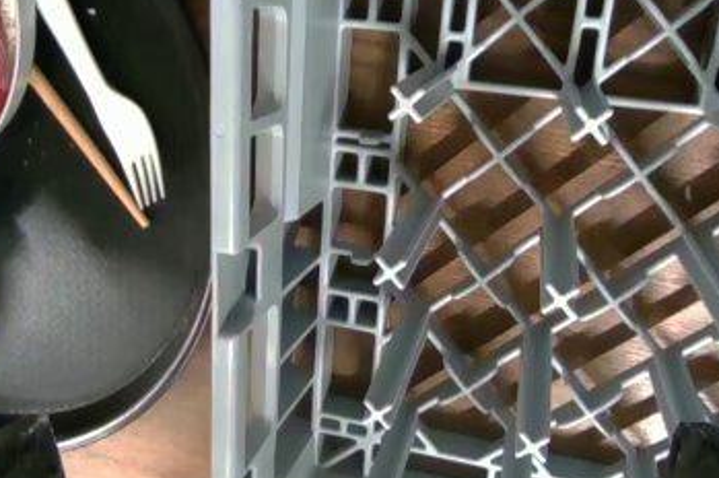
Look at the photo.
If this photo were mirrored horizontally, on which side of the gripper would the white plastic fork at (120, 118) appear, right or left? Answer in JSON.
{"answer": "right"}
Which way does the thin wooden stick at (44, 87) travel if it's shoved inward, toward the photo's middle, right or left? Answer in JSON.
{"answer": "right"}
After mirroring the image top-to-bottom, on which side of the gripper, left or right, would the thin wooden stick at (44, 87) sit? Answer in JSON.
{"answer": "left"}
